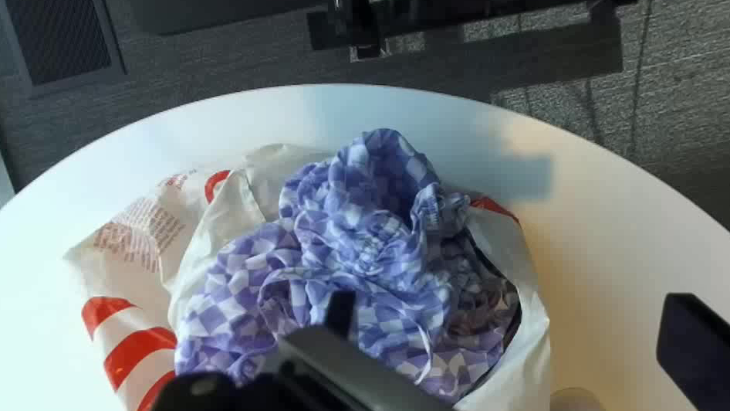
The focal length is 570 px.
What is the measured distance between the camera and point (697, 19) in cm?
105.4

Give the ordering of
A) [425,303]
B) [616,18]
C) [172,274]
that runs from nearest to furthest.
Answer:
[425,303] < [172,274] < [616,18]

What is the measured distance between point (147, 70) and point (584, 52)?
3.131 ft

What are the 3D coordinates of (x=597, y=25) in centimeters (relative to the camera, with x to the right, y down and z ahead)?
(45.4, -35.1, 109.3)

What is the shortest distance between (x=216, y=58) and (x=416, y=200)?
104.4 centimetres

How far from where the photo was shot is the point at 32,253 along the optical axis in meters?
0.55

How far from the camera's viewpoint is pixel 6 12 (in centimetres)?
138.1

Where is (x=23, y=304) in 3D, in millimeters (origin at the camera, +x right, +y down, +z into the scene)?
(-325, 96, 561)

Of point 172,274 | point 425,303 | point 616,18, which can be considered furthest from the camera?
point 616,18

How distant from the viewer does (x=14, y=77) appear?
1.41 m

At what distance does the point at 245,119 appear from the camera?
0.47 meters

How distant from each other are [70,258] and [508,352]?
0.38m

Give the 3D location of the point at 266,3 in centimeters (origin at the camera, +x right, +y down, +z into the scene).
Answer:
(-7.7, -16.0, 46.5)

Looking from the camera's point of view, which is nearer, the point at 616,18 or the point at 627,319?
the point at 627,319

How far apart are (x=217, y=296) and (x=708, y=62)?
1.06 meters

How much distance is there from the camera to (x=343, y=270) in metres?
0.39

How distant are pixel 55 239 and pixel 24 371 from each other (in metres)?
0.14

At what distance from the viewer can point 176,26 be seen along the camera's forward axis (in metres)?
0.48

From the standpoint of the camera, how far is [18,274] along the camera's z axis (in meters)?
0.56

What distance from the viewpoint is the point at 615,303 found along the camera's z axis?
17.03 inches

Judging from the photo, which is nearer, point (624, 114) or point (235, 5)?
point (235, 5)

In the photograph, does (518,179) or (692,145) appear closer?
(518,179)

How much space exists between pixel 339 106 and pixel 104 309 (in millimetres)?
258
